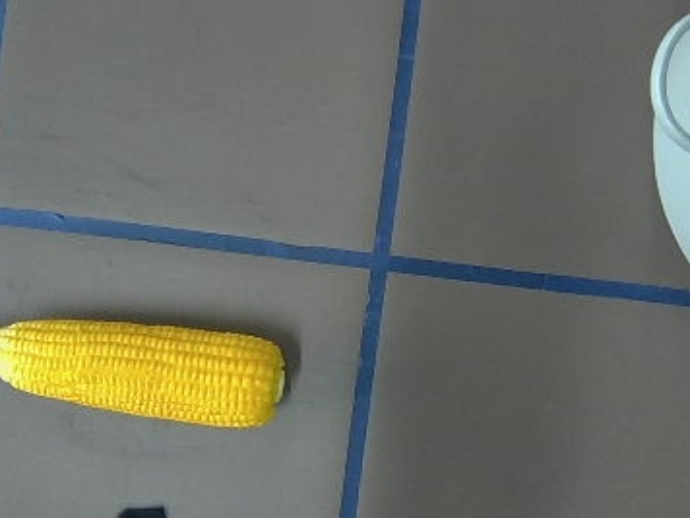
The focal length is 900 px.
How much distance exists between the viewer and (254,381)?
49.1 centimetres

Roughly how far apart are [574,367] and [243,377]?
194 millimetres

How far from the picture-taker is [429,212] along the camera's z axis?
20.67 inches

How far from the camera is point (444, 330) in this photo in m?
0.530

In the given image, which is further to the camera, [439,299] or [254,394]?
[439,299]

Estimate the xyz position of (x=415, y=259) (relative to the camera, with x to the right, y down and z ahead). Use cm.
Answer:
(4.2, 0.0, 52.7)

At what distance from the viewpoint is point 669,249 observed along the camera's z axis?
0.523m

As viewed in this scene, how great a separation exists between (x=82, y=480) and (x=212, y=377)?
0.387 ft

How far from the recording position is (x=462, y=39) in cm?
51.7

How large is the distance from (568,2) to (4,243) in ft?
1.180

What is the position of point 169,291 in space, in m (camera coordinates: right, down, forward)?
(-0.103, 0.019, 0.532)

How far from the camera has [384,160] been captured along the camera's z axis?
1.717 feet

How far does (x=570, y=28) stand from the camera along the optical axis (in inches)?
20.29

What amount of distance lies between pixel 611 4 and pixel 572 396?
9.11 inches

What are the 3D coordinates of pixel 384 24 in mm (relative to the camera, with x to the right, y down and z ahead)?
(23, -138, 517)

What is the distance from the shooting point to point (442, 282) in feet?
1.731

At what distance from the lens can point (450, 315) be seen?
0.529 metres

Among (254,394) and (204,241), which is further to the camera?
(204,241)

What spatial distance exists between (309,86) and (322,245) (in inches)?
3.69

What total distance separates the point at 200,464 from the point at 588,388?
232mm
